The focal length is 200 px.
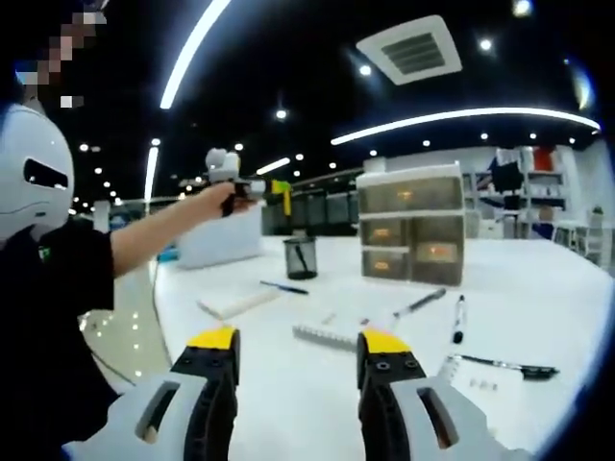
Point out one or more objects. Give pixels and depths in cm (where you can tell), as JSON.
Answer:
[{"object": "drawers", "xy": [413, 230], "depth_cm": 34.8}, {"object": "cup", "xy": [302, 259], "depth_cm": 48.9}, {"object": "tabletop", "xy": [538, 298]}]

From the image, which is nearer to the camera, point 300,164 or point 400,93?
point 400,93

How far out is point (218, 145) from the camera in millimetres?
3868

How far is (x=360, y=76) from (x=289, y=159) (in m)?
3.143

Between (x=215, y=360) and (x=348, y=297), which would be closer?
(x=215, y=360)

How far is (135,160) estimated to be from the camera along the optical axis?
3.349 metres

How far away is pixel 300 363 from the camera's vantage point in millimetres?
185

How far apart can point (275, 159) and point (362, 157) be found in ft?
7.778

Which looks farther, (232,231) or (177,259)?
(177,259)

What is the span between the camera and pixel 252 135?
3.747m

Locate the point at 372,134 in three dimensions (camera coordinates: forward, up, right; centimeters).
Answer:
(403.1, 234.9, 161.5)

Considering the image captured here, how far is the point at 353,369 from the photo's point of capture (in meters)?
0.165

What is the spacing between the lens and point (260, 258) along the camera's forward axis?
83.8 centimetres

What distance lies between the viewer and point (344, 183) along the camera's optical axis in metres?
5.433

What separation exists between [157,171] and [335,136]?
4612 millimetres

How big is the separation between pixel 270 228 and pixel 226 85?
14.580ft

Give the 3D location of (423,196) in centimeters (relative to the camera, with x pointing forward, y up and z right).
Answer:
(32.4, 7.7, 22.5)

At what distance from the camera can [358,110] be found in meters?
2.980
